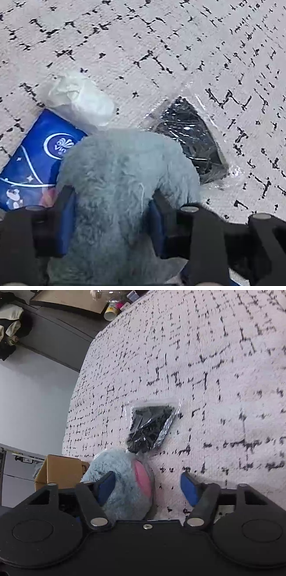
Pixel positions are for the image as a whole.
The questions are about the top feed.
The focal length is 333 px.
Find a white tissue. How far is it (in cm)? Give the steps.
Pixel: (82, 98)
Edges: (54, 82), (109, 120)
Apparent span = sqrt((109 - 54)^2 + (120 - 82)^2) = 67 px
Actual span: about 4.1 cm
Distance from the camera = focal length * actual span / apparent span = 333 * 4.1 / 67 = 20.4 cm
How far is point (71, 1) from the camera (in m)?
0.267
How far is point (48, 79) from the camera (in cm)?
23.0
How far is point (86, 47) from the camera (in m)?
0.253
